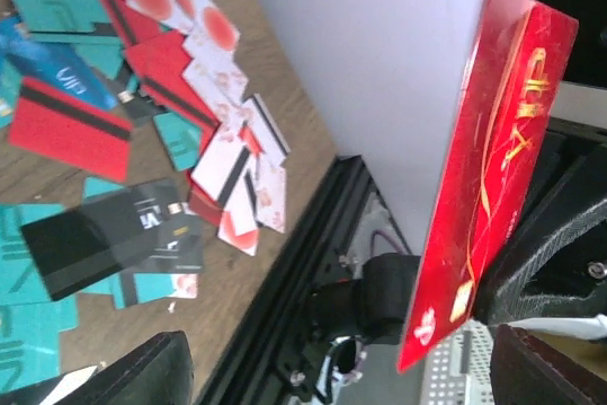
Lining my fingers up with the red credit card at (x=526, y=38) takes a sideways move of 1.6 inches right.
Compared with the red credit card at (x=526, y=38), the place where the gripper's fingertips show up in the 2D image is lower.
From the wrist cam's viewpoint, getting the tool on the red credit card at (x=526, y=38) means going up.
